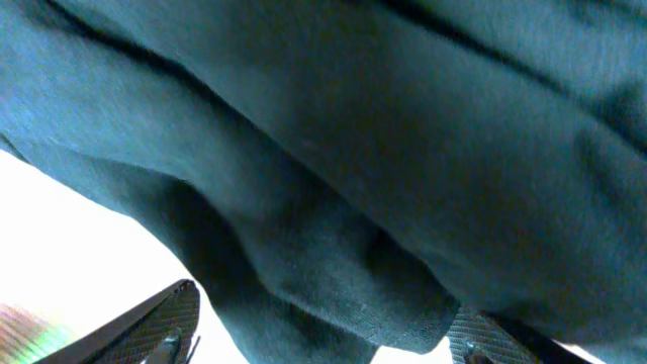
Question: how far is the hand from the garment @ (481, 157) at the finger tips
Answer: 5.8 centimeters

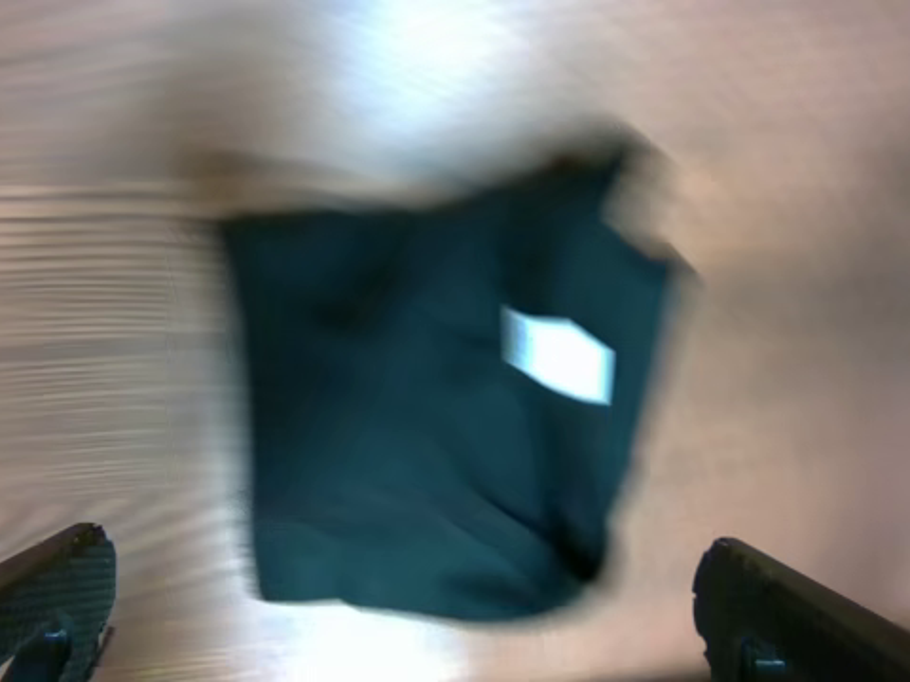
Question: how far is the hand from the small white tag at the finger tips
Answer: 23.8 centimeters

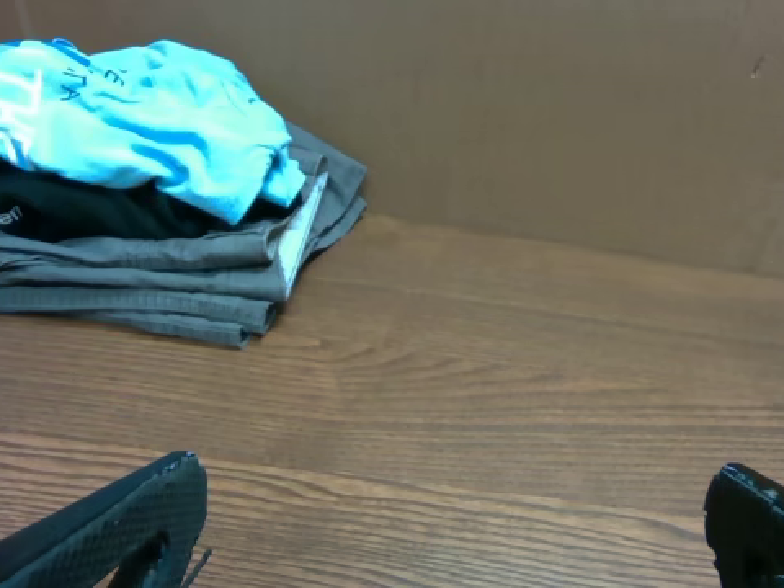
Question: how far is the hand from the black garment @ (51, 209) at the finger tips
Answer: 37.9 centimeters

